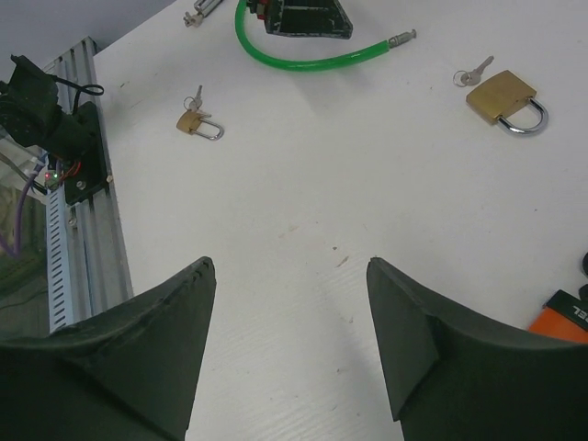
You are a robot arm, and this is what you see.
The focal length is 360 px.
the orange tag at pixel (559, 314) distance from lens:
254 millimeters.
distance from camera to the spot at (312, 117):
433 millimeters.
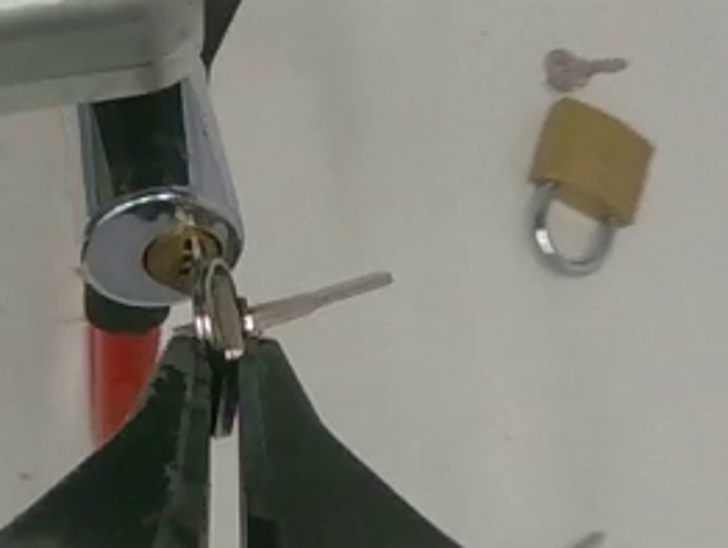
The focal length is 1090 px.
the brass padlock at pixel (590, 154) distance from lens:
465 millimeters.
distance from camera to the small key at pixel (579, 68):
492 millimeters.
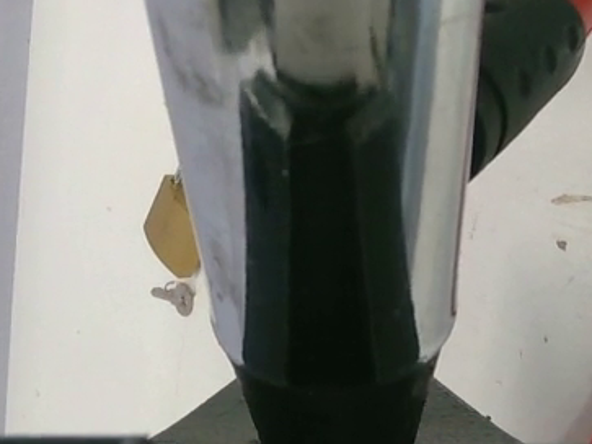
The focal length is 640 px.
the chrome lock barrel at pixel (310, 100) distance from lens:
51 millimeters.
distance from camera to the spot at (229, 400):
93 millimeters.
